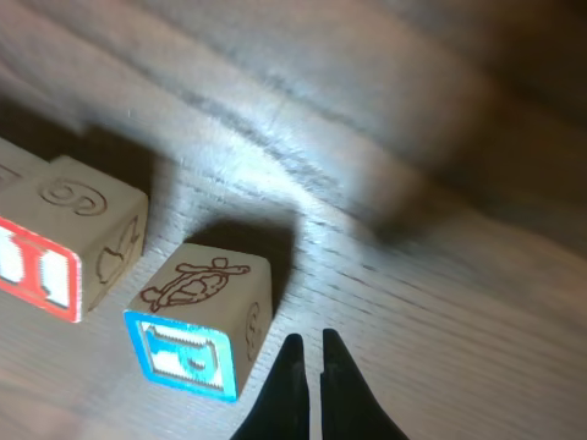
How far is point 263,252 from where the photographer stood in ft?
0.388

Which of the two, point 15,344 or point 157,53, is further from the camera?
point 15,344

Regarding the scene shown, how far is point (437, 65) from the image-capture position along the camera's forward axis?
78 millimetres

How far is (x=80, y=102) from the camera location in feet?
0.353

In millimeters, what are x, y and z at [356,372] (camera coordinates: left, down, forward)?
(-12, 28, 73)

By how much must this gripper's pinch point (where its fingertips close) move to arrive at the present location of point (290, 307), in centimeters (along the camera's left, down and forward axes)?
(0.3, -0.6, 3.3)

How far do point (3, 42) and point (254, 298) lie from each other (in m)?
0.095

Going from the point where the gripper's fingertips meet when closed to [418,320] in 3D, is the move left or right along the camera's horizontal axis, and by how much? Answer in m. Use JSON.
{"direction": "right", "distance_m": 0.035}

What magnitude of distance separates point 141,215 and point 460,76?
3.64 inches

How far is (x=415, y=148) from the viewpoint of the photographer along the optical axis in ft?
0.292

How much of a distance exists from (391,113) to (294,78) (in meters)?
0.023

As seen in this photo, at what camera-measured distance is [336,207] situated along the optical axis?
10.3 cm

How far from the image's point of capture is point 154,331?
102mm

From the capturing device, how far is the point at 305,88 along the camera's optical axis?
0.290 ft

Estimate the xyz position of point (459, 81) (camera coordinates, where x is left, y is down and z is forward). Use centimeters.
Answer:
(-3.3, -2.8, 7.9)

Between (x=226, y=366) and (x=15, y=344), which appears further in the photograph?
(x=15, y=344)

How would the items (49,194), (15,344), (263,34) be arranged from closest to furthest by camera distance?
1. (263,34)
2. (49,194)
3. (15,344)

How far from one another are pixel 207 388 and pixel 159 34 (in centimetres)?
9.1

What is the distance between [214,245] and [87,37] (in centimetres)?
6.4

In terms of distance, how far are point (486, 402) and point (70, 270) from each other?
0.425 ft

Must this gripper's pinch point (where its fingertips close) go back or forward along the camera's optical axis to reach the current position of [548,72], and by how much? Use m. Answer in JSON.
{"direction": "back", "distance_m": 0.021}

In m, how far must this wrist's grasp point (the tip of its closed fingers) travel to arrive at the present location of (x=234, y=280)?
0.029

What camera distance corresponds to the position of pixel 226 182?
0.108m

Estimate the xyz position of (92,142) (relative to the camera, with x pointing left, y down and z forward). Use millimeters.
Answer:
(57, -22, 114)

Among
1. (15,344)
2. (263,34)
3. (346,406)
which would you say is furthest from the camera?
(15,344)

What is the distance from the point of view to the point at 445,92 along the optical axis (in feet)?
0.265

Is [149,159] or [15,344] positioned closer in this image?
[149,159]
